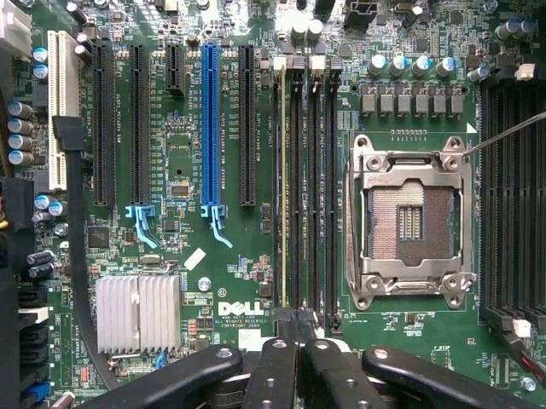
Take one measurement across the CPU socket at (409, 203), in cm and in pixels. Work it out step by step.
Physical size ≈ 8.3 cm
Edges: (409, 152), (410, 294)
Size in the image = √((410 − 409)² + (294 − 152)²) = 142 px
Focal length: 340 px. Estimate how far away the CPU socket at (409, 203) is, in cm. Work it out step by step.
Depth = focal length × physical size ÷ size in the image = 340 × 8.3 ÷ 142 = 19.9 cm
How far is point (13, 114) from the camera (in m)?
0.185
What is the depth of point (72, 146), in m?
0.174
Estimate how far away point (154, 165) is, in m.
0.197
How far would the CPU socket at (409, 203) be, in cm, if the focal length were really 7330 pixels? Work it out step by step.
Depth = focal length × physical size ÷ size in the image = 7330 × 8.3 ÷ 142 = 428.4 cm
